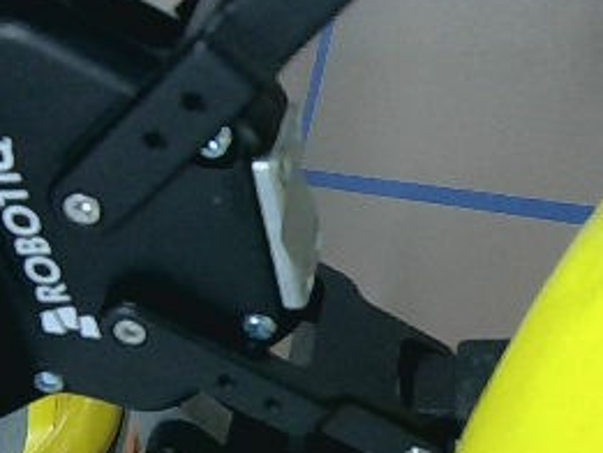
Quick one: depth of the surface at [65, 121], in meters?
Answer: 0.16
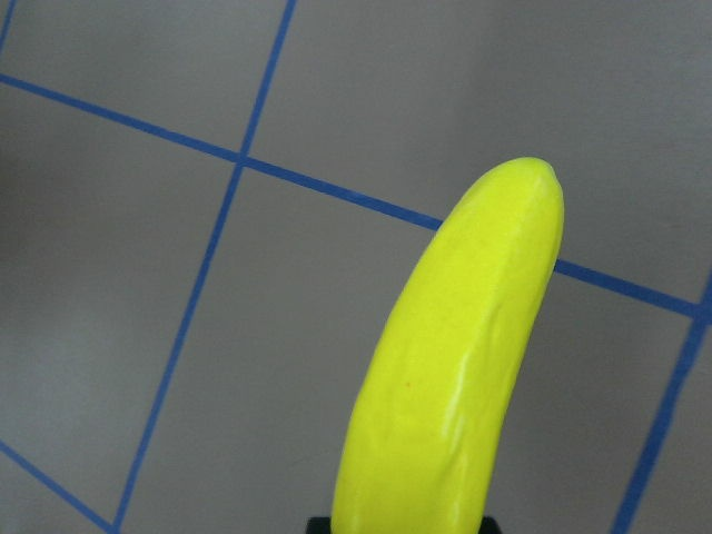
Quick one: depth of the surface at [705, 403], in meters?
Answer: 0.34
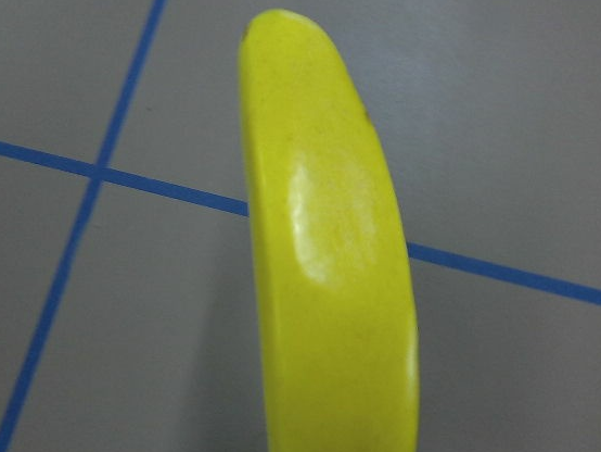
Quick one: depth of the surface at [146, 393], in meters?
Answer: 0.36
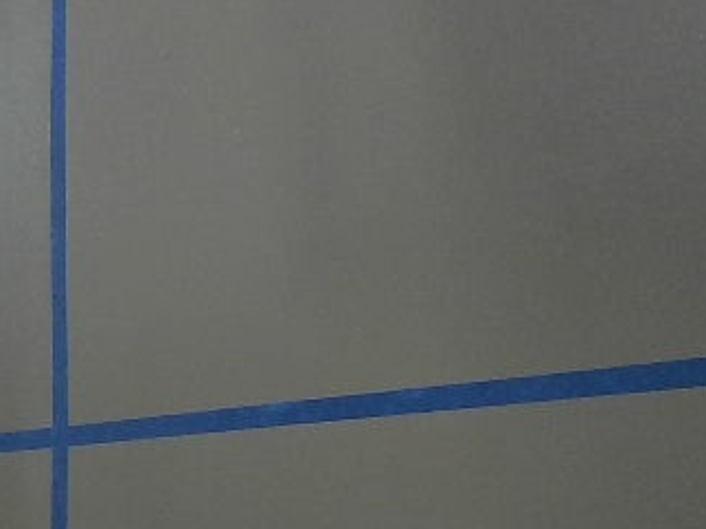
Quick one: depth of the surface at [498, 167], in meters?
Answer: 0.42
